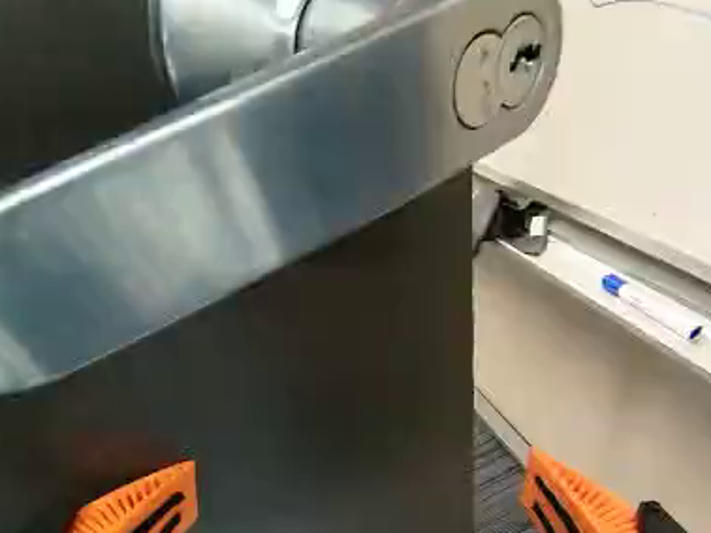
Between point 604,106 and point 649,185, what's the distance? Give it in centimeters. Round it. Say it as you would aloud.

Ten centimetres

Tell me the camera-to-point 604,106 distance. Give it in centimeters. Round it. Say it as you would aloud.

Fifty-five centimetres

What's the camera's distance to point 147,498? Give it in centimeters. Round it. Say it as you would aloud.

Thirteen centimetres

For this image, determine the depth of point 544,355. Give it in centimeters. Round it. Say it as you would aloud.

Ninety-six centimetres

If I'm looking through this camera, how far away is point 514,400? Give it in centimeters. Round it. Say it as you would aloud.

One hundred ten centimetres

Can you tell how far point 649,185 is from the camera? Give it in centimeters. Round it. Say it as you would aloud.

Fifty-two centimetres

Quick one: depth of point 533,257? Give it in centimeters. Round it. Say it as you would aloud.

Sixty-four centimetres

